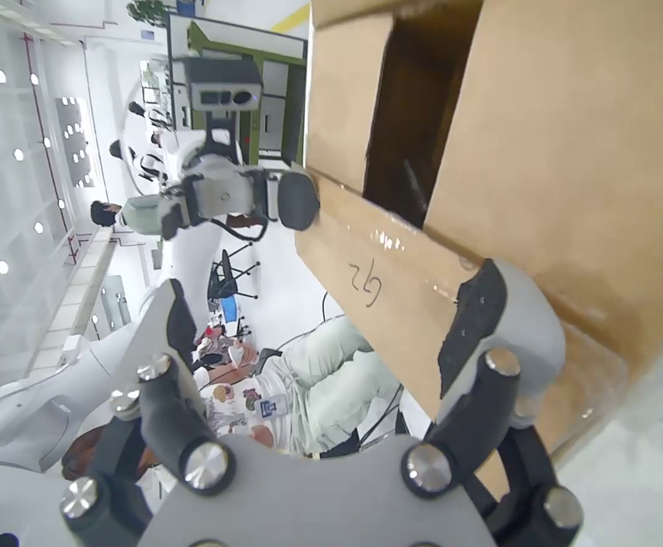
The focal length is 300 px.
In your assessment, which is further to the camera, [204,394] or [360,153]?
[204,394]

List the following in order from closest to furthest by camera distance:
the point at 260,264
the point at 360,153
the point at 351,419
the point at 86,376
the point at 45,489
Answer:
1. the point at 360,153
2. the point at 45,489
3. the point at 86,376
4. the point at 351,419
5. the point at 260,264

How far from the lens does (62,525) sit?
278mm

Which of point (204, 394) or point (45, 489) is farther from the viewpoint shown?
point (204, 394)

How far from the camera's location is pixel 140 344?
86 mm

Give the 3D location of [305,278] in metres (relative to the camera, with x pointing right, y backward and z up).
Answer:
(-0.244, -2.456, -0.042)

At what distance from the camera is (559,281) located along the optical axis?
0.107m

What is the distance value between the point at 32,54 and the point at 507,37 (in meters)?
8.072

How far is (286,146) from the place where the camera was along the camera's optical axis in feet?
6.465

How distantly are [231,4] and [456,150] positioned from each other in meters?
4.482

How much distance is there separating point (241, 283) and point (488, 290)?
421.1cm

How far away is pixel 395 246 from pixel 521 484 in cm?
14.5

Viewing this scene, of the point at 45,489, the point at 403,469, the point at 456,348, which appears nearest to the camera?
the point at 403,469

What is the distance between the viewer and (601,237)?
93mm

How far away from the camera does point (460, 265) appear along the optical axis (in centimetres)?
14.5

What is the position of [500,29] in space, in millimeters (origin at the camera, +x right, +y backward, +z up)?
(71, -113, 103)

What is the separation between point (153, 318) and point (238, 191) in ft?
0.700

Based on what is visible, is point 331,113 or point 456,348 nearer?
point 456,348

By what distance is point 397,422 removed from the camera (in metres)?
0.928

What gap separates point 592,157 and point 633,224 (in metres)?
0.026

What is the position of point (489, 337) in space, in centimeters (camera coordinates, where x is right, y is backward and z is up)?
(4.1, -7.7, -1.7)

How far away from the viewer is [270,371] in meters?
1.138

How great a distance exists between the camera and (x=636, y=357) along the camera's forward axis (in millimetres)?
91
